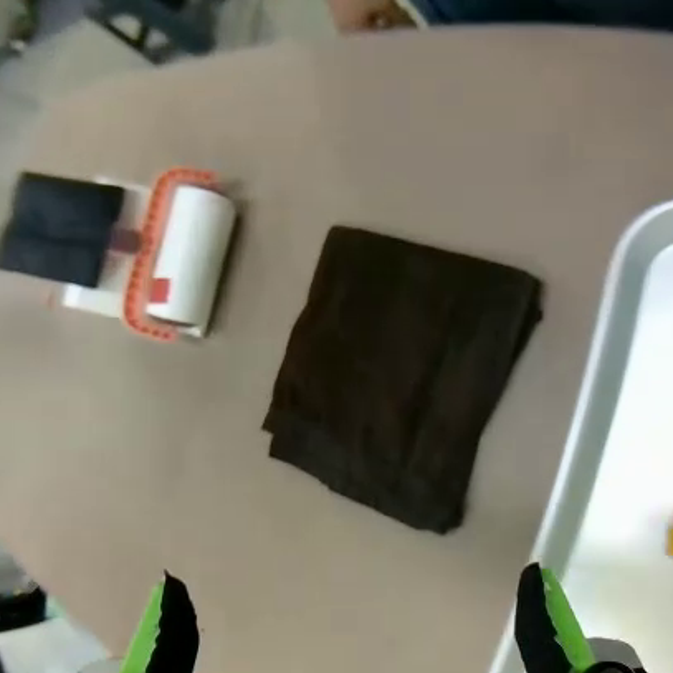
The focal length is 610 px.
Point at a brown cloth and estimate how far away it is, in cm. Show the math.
Pixel: (409, 338)
Opposite edges: (348, 496), (444, 251)
Apparent size = √((444 - 348)² + (496 - 251)²) = 263 px
Real size ≈ 16.5 cm
Distance = focal length · real size / apparent size = 610 · 16.5 / 263 = 38.3 cm
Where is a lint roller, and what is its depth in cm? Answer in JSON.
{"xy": [189, 222], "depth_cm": 43.5}
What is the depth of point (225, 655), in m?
0.46
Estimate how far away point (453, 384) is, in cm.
34.8
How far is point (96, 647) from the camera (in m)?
0.75
